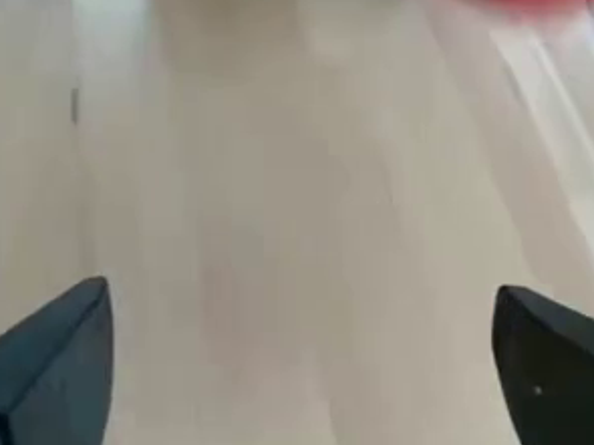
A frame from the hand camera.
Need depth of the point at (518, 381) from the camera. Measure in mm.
104 millimetres
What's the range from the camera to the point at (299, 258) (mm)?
328 millimetres
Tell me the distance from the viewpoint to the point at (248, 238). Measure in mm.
323 millimetres
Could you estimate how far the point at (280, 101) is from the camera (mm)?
373 millimetres
